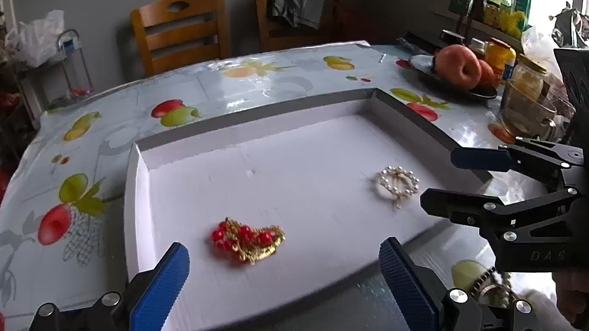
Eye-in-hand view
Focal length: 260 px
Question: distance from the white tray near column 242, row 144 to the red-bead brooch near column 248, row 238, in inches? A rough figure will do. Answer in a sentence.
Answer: The actual distance between the white tray near column 242, row 144 and the red-bead brooch near column 248, row 238 is close to 5 inches.

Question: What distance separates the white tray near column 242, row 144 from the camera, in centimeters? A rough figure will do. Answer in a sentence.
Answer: From where the picture was taken, the white tray near column 242, row 144 is about 28 centimeters away.

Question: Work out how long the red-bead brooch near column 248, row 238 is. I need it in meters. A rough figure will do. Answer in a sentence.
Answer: The length of the red-bead brooch near column 248, row 238 is about 0.05 meters.

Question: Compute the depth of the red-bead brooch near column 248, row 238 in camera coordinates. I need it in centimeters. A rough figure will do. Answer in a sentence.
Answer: The camera is separated from the red-bead brooch near column 248, row 238 by 18 centimeters.

